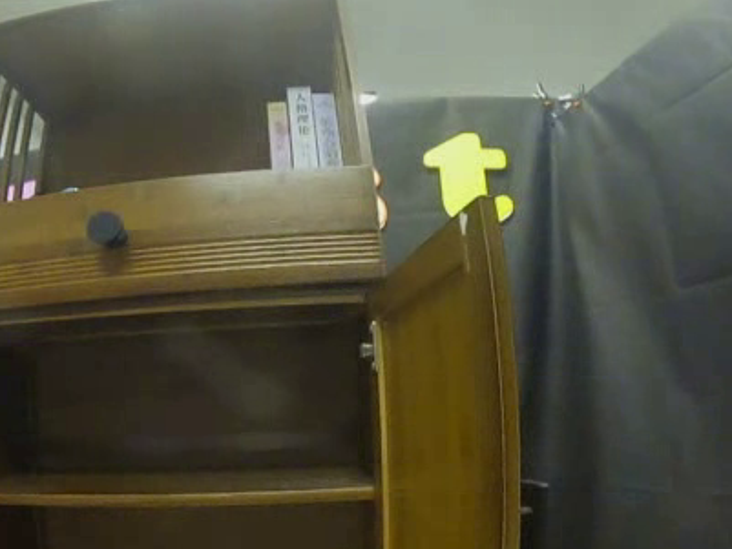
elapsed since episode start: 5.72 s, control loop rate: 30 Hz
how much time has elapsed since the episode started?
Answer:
5.72 s
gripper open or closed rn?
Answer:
Can't tell, gripper isn't in view.
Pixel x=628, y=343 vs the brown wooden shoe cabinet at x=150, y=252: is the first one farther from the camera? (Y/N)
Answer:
Y
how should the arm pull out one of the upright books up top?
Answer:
Grip one book gently by its spine and slide it straight out so its neighbours don't topple.
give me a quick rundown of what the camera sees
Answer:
A brown wooden cabinet fills the left and middle, with a few upright books in its open top section, a dark round knob below them, and an open door showing an interior that looks empty. Dark sheeting hangs on the wall behind it to the right, with a bright yellow shape on it.
